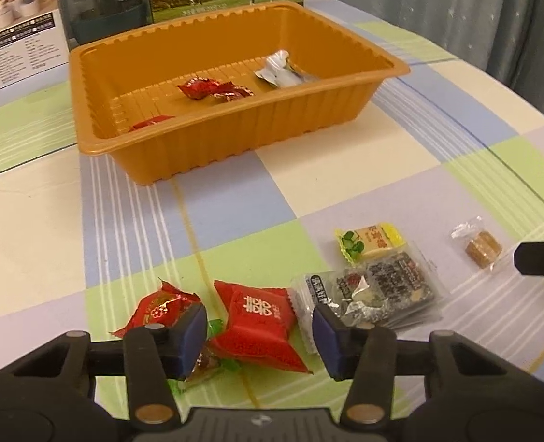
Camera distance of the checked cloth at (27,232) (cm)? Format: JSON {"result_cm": 23.3}
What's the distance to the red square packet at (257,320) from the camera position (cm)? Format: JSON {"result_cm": 16.0}
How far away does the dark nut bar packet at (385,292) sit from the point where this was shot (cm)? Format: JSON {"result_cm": 18.2}
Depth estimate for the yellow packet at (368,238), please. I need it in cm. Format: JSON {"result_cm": 21.8}
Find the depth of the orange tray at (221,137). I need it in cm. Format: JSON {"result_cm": 25.7}
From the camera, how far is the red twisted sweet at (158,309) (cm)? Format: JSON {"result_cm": 17.5}
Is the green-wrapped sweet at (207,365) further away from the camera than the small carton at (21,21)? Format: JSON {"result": false}
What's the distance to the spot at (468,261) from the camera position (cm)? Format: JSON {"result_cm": 22.1}
